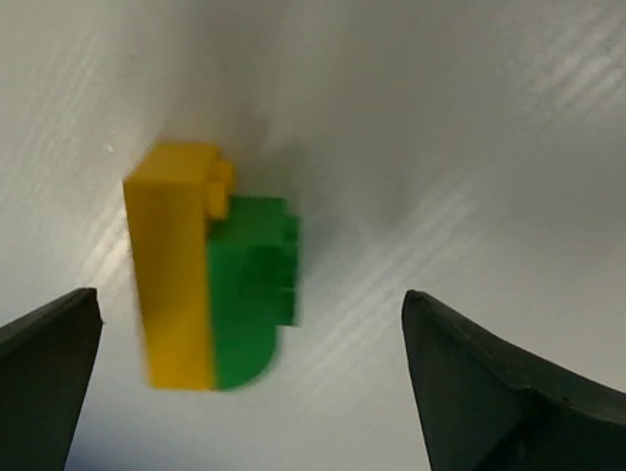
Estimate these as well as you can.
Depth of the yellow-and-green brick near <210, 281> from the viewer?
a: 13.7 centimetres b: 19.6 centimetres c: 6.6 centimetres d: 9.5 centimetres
a

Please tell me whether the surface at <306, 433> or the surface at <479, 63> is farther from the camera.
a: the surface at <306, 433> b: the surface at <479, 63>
a

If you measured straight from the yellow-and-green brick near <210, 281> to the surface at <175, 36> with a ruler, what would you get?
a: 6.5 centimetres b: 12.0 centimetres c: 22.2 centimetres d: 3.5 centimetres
a

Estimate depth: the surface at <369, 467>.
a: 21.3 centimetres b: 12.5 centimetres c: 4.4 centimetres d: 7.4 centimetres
a

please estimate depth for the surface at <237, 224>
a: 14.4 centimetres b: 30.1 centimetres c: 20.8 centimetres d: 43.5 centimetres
a

